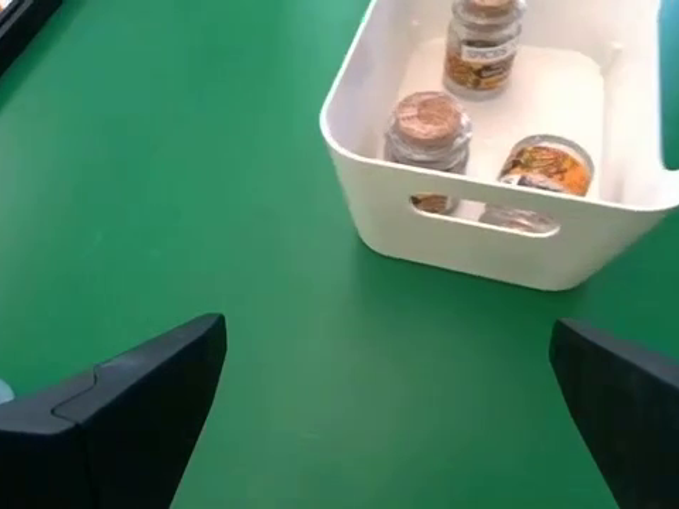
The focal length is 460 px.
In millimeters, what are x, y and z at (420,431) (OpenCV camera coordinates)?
(36, 78, 199)

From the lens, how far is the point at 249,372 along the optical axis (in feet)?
0.722

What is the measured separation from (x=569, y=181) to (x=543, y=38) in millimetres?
151

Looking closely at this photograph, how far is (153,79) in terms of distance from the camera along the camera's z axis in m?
0.334

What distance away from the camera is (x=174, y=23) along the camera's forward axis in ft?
1.202

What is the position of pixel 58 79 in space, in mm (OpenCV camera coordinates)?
(-211, -131, 346)

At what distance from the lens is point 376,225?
0.214 m

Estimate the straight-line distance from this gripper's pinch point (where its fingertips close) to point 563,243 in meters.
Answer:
0.104

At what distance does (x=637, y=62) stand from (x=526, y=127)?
62 mm

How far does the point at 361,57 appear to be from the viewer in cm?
20.9

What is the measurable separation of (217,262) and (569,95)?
0.773ft

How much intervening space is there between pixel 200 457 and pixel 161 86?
0.833 ft

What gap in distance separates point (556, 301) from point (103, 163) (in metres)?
0.282

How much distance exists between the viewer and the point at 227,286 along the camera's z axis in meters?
0.244

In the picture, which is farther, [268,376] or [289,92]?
[289,92]

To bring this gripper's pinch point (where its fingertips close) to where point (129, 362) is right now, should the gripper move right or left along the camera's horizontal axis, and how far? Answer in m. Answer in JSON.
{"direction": "left", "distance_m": 0.047}

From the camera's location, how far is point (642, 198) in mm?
186

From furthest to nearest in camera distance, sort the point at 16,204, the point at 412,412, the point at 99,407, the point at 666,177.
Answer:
the point at 16,204 → the point at 412,412 → the point at 666,177 → the point at 99,407

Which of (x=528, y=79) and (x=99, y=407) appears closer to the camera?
(x=99, y=407)

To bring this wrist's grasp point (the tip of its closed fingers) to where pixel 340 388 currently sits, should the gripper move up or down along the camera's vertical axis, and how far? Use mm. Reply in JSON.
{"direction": "down", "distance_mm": 42}

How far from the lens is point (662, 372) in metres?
0.075

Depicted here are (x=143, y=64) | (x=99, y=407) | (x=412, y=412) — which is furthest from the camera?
(x=143, y=64)

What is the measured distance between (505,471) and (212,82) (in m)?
0.299

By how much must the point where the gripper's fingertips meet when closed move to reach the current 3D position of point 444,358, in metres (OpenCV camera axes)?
(0.038, 0.029, 0.105)

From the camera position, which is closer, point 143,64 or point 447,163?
point 447,163

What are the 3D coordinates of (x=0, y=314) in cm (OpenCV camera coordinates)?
(-18.4, 3.3, 24.9)

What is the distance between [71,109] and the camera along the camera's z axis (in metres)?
0.327
